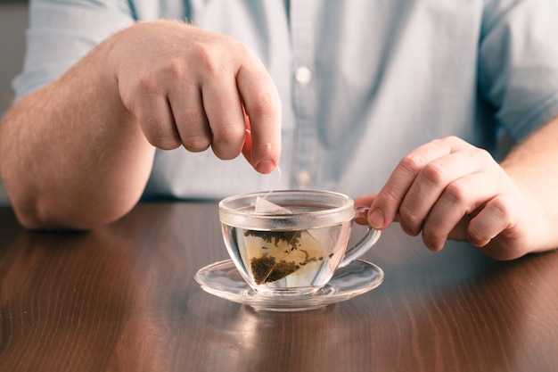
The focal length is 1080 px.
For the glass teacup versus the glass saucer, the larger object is the glass saucer.
